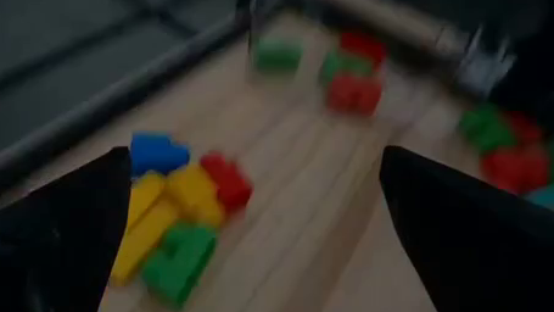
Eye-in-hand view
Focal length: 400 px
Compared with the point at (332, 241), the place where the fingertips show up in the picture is higher.
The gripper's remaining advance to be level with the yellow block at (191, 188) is 0.210 m.
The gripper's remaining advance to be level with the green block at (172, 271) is 0.141 m.
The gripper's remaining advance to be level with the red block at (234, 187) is 0.217 m.
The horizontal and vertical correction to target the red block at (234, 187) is 0.005 m to the left and 0.143 m down.
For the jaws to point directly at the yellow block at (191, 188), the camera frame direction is down.
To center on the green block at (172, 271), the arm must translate left.
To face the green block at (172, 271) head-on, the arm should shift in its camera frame down.
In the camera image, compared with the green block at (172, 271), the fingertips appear higher.
